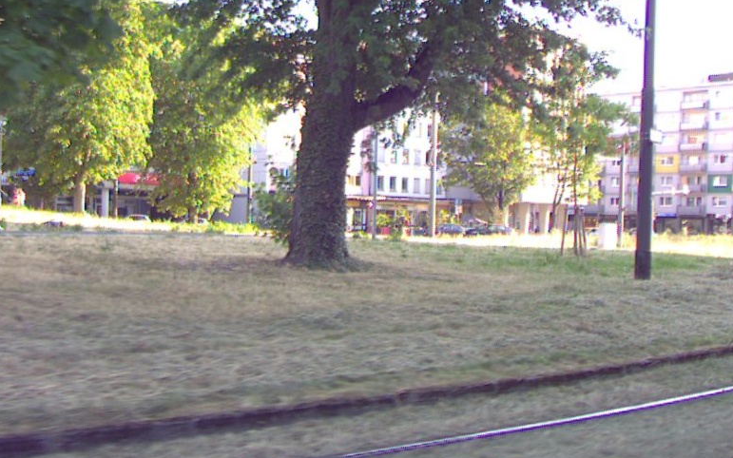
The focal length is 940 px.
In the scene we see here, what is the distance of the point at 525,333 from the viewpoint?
10086 mm

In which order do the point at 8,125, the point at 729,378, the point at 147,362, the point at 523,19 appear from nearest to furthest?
the point at 147,362, the point at 729,378, the point at 523,19, the point at 8,125

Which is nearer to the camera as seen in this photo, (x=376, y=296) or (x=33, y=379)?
(x=33, y=379)

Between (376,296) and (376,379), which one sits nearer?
(376,379)

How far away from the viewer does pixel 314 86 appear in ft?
53.9

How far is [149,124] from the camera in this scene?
202 feet

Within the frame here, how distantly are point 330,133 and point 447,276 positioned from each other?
11.0 feet

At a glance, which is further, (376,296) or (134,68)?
(134,68)

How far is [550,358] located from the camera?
29.5 feet

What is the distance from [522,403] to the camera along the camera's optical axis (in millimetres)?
7508

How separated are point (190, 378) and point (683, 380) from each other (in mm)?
4674

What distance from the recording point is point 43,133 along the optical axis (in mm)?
51344

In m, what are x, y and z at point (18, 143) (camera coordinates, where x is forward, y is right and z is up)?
(51.12, -19.80, 4.64)

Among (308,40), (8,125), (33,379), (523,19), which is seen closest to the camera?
(33,379)

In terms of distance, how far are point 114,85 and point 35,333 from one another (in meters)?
42.3

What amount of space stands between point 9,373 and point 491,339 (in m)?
4.91

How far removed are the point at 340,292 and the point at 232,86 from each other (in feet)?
24.2

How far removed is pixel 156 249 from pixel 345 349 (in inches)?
384

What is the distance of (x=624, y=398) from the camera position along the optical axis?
7934 millimetres

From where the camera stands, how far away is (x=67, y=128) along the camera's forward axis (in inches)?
1907

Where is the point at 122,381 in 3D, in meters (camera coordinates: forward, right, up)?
(6.43, -1.72, -1.03)

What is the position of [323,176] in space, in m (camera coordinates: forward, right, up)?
(16.61, -0.79, 0.90)

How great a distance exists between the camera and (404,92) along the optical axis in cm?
1741
